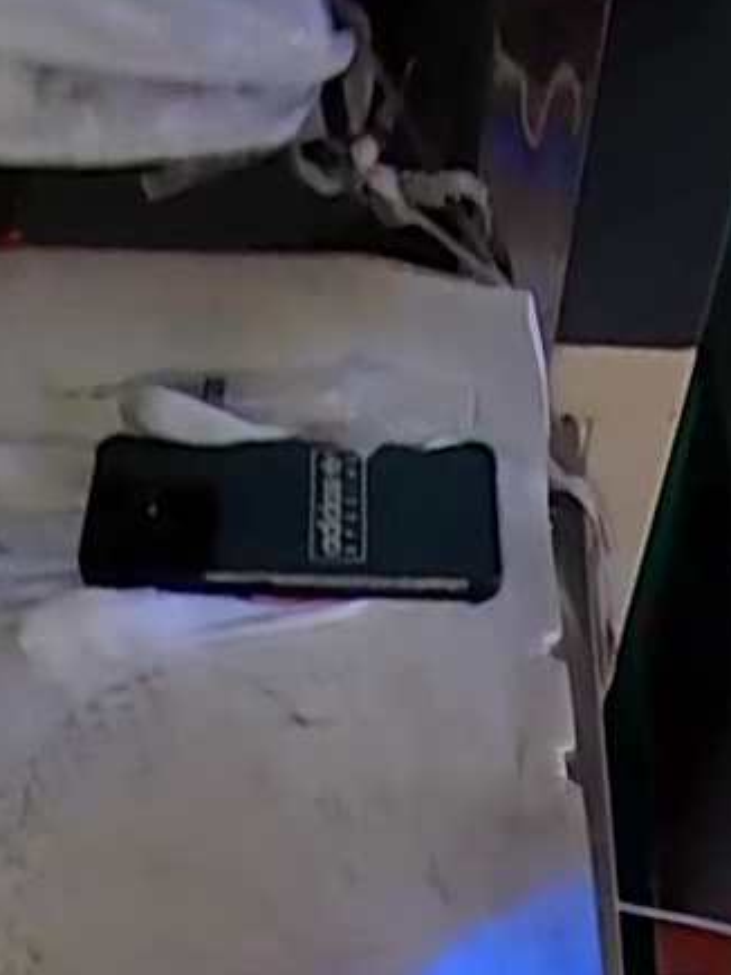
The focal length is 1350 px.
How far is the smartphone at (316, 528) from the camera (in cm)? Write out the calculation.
Edges: (85, 512), (500, 523)
Actual size across the view ≈ 16.7 cm
Size in the image = √((500 - 85)² + (523 - 512)²) = 415 px
Depth = focal length · actual size / size in the image = 1350 · 16.7 / 415 = 54.3 cm
